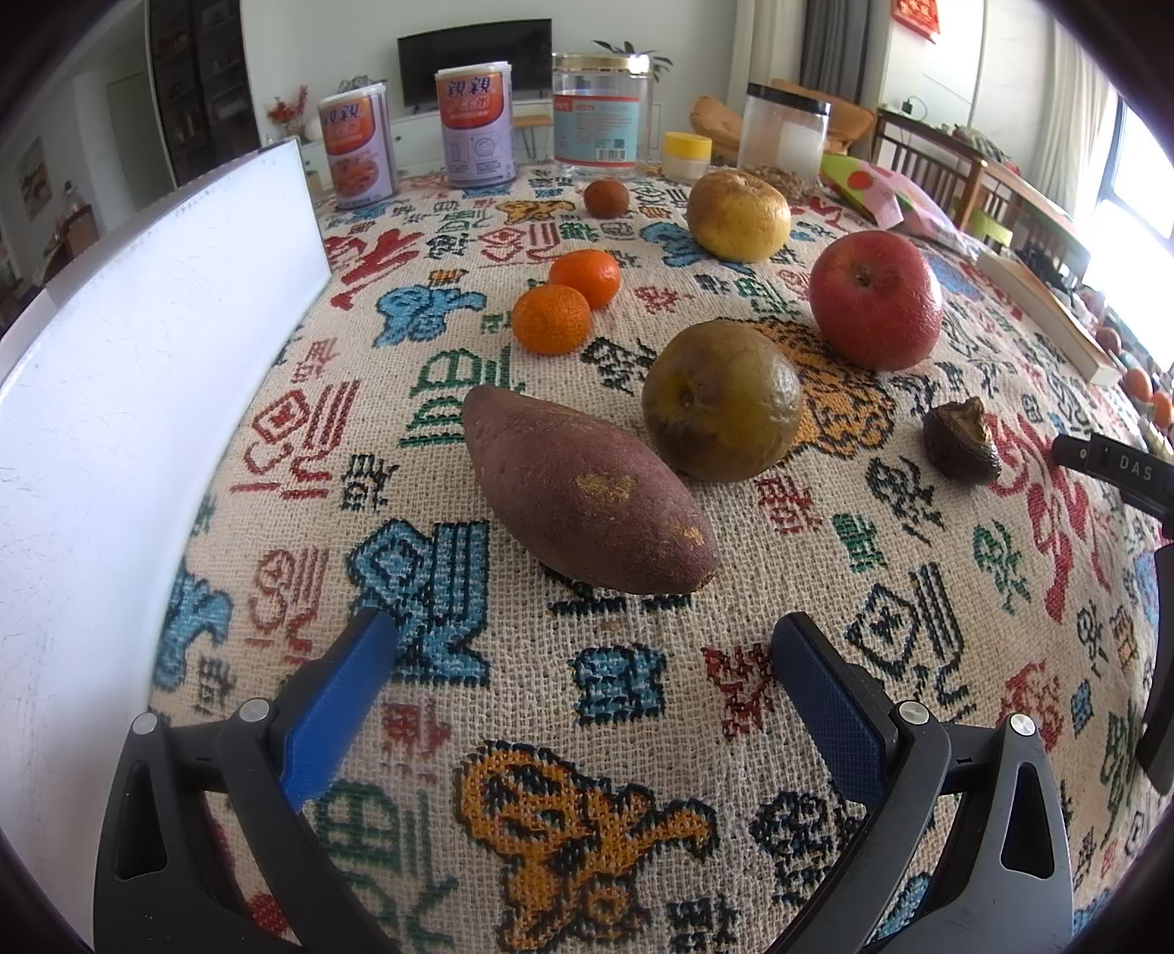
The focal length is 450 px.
In the camera's frame, with x right, y down, z forward, what is the (x, y, z) position of the red apple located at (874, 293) in cm?
(12.2, -8.0, 14.8)
Determine the 3D coordinates of the reddish-brown sweet potato in the camera frame, defined as x right, y down, z forward, and express them in cm.
(-0.3, -0.1, 9.8)
